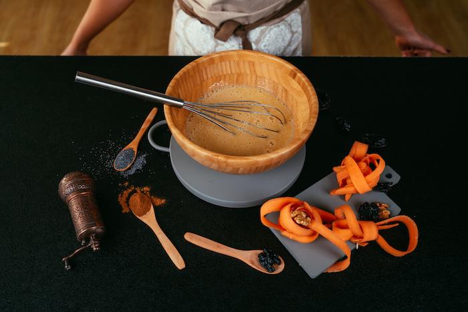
Checking: how far is the copper pepper grinder from my camera right now? A rough figure will do. Write numbers in words.
Answer:
Sixty-four centimetres.
Checking: how far is the wooden bowl from my camera right now? A rough figure will do. Write numbers in words.
Answer:
Seventy-three centimetres.
Checking: how far is the wooden spoon seen at <233, 253> from my camera right now? A rough figure will do. Write numbers in words.
Answer:
Sixty-five centimetres.
Checking: how far is the point at <178, 164> from my camera right now? A rough figure will do. Write numbers in words.
Answer:
Seventy-one centimetres.
Checking: how far is the point at <364, 170> from my camera right now? A rough figure will do. Write numbers in words.
Answer:
Sixty-eight centimetres.
Checking: how far is the point at <126, 242> from my camera right now? A rough figure will do. Write numbers in words.
Answer:
Sixty-six centimetres.
